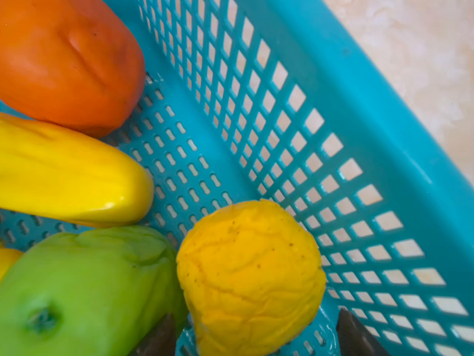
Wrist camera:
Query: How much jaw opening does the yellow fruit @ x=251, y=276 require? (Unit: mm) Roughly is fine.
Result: 55 millimeters, roughly.
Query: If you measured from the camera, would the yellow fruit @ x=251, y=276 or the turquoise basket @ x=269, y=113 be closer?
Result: It's the yellow fruit.
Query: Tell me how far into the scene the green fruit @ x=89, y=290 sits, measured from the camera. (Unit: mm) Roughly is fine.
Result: It's about 72 millimeters away.
